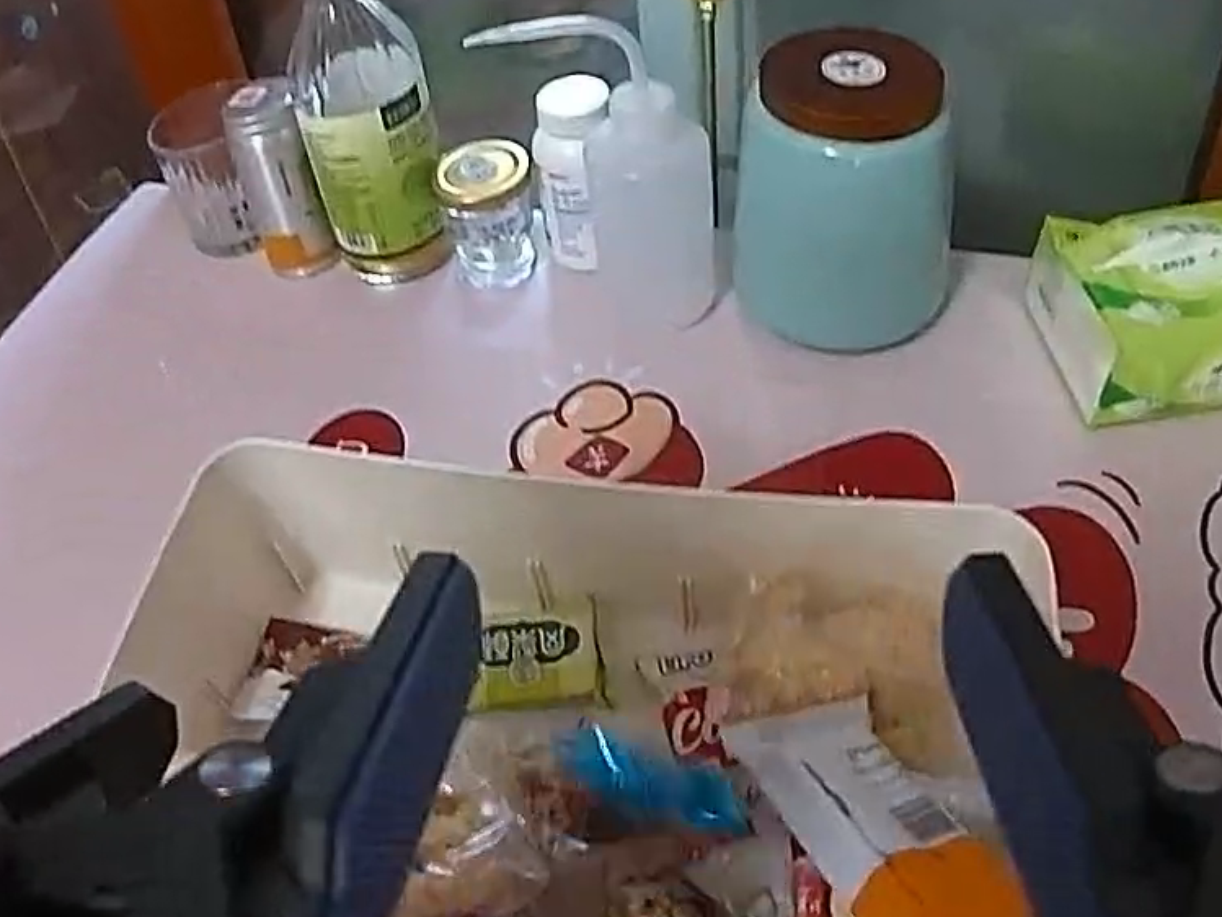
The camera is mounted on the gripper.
To get the brown lid sharp after focusing on the white-and-orange packet at column 896, row 839, would the focus have to move farther out?
Yes.
If a curtain were drawn across the photo starting from the right edge, would the green tissue pack be hidden before the centre is?
Yes.
Sweeping the gripper from the image's left edge toward its right edge, which object does it meet first, the brown lid or the green tissue pack?
The brown lid.
If the blue wrapper drifted to the left in the image and the white-and-orange packet at column 896, row 839 didn't move, would the two get closer horizontally?
No.
Sweeping the brown lid away from the blue wrapper means moving it which way in the image, right or left?
Right.
Reading the image from its right edge, does the white-and-orange packet at column 896, row 839 come later than the small green packet at column 537, row 651?
No.
